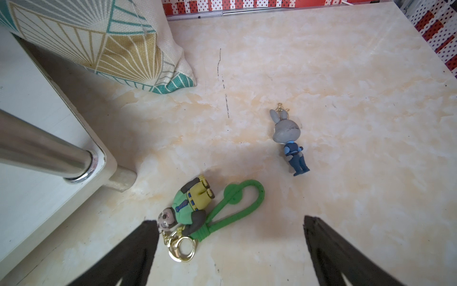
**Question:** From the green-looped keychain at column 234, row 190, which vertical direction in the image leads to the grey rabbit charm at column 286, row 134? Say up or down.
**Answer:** up

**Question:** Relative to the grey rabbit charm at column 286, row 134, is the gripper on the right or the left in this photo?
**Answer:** left

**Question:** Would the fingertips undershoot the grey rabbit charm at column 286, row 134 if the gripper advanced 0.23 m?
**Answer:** Nope

